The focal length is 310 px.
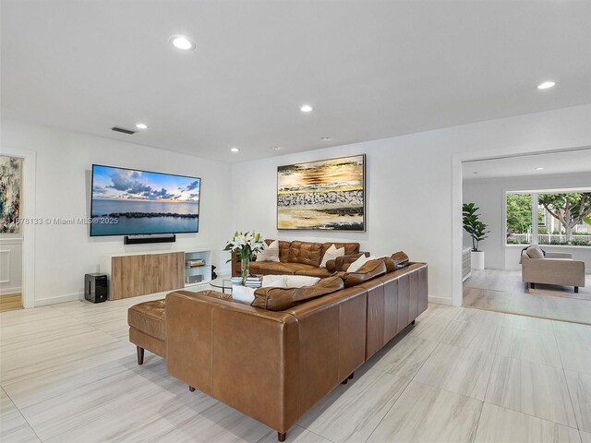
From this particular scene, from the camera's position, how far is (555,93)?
3318 mm

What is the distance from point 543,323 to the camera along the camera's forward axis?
3785 millimetres

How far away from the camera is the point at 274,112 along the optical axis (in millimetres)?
3895

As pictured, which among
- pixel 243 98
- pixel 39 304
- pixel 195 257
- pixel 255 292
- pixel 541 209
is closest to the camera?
pixel 255 292

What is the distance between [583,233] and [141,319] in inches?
423

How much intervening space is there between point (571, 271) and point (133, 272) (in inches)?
306

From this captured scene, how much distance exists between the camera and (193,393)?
7.45ft

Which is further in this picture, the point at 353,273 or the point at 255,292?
the point at 353,273

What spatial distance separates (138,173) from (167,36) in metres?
3.71

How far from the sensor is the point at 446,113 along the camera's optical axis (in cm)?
396

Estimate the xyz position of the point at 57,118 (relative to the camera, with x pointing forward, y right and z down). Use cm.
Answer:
(417, -325, -141)

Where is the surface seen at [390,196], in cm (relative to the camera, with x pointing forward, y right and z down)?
(508, 157, -42)

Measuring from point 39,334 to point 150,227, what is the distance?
255 centimetres

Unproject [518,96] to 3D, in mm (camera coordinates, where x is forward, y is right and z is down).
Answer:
(3381, 2470, -1386)

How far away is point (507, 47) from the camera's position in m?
2.43

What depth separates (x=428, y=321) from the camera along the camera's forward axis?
3.86m

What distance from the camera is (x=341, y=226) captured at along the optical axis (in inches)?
219

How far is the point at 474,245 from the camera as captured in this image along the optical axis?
8633 mm

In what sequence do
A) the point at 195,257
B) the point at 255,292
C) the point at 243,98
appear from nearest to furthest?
the point at 255,292 < the point at 243,98 < the point at 195,257

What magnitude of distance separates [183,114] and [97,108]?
1002 millimetres

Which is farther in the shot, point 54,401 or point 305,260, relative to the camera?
point 305,260

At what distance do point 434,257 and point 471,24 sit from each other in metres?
3.29

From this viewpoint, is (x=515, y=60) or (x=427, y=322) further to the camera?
(x=427, y=322)
